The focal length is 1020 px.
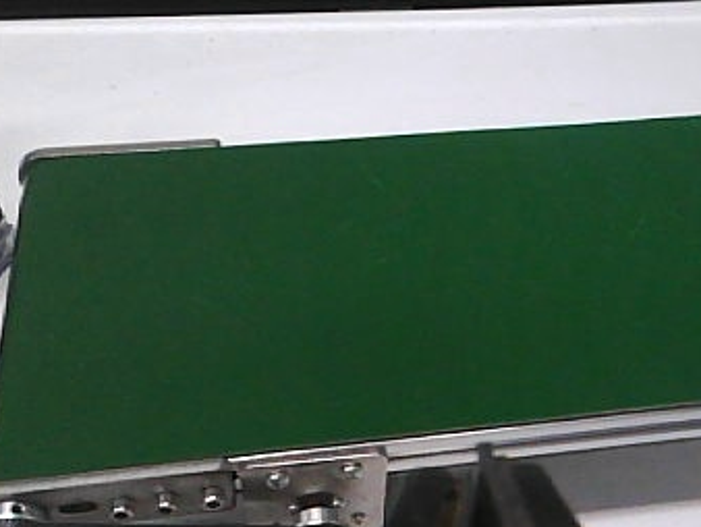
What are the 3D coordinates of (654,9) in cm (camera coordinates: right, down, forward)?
(18.6, -15.6, 61.9)

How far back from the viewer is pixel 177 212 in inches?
16.42

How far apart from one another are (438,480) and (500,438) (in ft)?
0.824

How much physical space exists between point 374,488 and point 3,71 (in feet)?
1.132

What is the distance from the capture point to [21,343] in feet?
1.231

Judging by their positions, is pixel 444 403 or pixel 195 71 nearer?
pixel 444 403

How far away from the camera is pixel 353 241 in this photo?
406 millimetres

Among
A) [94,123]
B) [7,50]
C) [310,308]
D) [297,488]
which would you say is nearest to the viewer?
[297,488]

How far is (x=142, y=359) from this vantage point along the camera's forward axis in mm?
370

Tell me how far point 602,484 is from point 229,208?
184mm

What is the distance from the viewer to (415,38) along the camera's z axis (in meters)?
0.602

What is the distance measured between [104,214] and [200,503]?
12.9 cm

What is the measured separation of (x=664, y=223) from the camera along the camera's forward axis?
0.408m

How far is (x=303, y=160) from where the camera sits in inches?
17.19

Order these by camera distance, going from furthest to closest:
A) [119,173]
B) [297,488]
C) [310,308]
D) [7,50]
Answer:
[7,50]
[119,173]
[310,308]
[297,488]

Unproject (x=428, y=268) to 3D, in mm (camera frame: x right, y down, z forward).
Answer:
(30, 2, 396)

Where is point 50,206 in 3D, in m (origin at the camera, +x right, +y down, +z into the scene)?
(-0.116, -0.022, 0.420)

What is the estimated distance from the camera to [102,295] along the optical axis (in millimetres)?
389

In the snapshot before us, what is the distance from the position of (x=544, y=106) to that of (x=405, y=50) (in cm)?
8.9

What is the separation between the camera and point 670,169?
0.429m

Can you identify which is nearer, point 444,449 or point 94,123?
point 444,449

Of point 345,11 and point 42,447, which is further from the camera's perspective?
point 345,11

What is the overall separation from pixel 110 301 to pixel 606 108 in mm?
304
